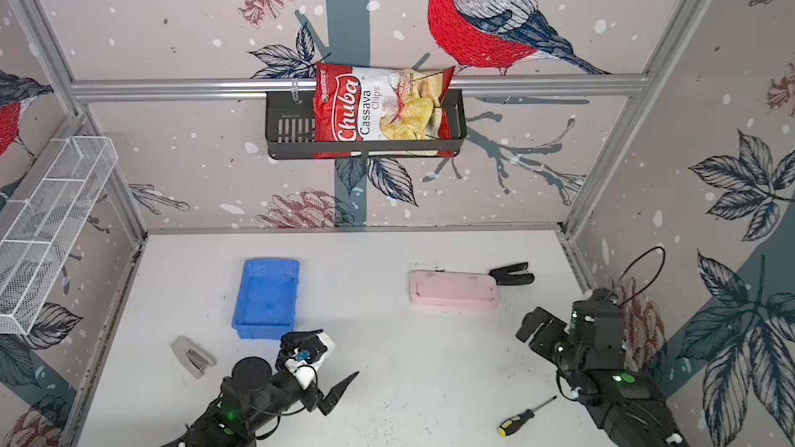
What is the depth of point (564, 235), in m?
1.26
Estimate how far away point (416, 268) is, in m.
1.15
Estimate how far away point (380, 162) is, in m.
1.13
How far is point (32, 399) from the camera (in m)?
0.85
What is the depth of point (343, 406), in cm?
91.5
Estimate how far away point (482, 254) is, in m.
1.27
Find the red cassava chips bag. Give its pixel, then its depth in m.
(355, 102), 0.885 m
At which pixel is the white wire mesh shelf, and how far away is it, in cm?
(40, 225), 81.4 cm
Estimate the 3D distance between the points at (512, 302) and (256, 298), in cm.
61.5
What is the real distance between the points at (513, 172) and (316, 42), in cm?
58.2
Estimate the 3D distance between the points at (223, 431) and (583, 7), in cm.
97.6
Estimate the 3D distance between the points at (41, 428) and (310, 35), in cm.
92.6
